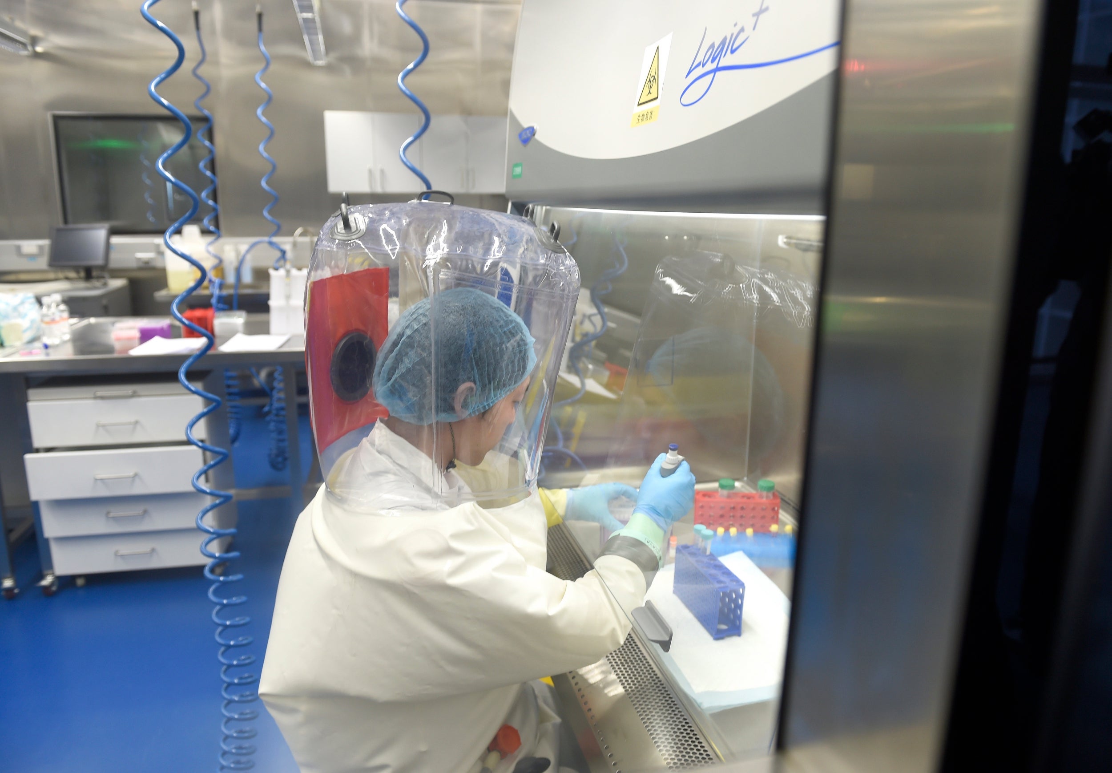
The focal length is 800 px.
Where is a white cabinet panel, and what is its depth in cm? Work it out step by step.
Location: (434, 152)
Opposite edges: (325, 150), (505, 155)
Apparent size = √((505 - 325)² + (155 - 150)²) = 180 px
Actual size ≈ 109.0 cm
Depth = focal length · actual size / apparent size = 800 · 109.0 / 180 = 484.4 cm
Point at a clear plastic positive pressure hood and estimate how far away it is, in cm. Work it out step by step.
Location: (434, 353)
Opposite edges: (412, 508), (454, 206)
Apparent size = √((454 - 412)² + (508 - 206)²) = 305 px
Actual size ≈ 46.8 cm
Depth = focal length · actual size / apparent size = 800 · 46.8 / 305 = 122.8 cm
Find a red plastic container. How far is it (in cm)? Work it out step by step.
Location: (736, 511)
Opposite edges: (695, 508), (779, 513)
Apparent size = √((779 - 695)² + (513 - 508)²) = 84 px
Actual size ≈ 14.2 cm
Depth = focal length · actual size / apparent size = 800 · 14.2 / 84 = 135.2 cm
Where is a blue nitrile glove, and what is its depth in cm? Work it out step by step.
Location: (666, 494)
Opposite edges: (652, 520), (684, 462)
Apparent size = √((684 - 652)² + (520 - 462)²) = 66 px
Actual size ≈ 10.8 cm
Depth = focal length · actual size / apparent size = 800 · 10.8 / 66 = 130.9 cm
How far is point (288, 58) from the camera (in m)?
4.983
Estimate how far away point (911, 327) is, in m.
0.592
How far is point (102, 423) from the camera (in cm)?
251.8
